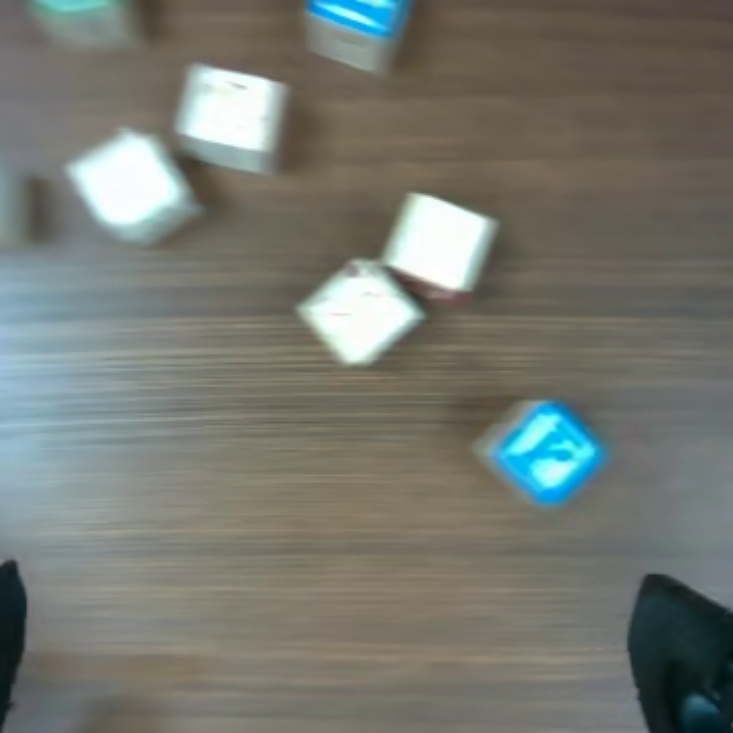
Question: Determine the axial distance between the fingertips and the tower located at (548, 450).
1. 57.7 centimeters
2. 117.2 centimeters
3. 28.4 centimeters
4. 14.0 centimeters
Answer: 4

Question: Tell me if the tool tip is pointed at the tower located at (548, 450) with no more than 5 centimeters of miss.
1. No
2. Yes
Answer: 1

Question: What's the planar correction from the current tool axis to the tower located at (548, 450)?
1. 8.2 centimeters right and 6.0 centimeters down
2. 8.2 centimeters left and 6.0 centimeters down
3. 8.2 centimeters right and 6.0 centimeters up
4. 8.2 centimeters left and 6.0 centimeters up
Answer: 1

